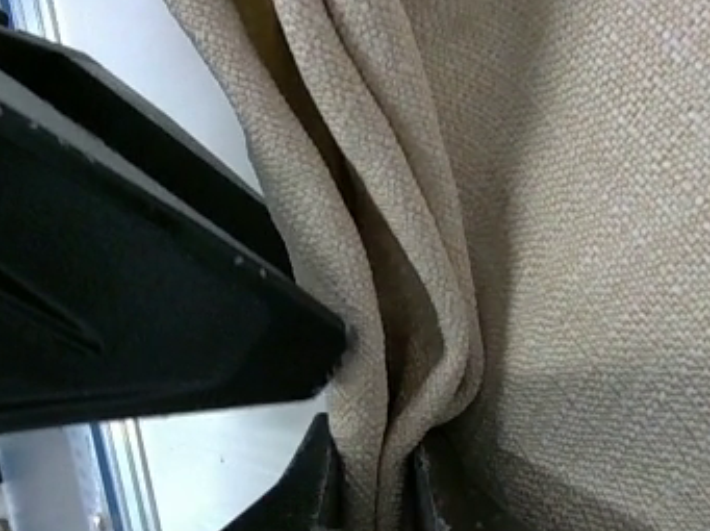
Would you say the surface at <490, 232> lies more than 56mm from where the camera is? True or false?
True.

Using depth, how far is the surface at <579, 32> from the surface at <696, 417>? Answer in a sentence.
A string stretched from the surface at <579, 32> to the surface at <696, 417> would measure 50mm.

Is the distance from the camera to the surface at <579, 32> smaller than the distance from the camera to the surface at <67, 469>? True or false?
True.

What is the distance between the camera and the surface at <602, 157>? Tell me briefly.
The surface at <602, 157> is at a depth of 104mm.

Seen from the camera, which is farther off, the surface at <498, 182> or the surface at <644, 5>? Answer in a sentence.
Of the surface at <498, 182> and the surface at <644, 5>, the camera is farther from the surface at <498, 182>.

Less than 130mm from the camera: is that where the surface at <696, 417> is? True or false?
True.

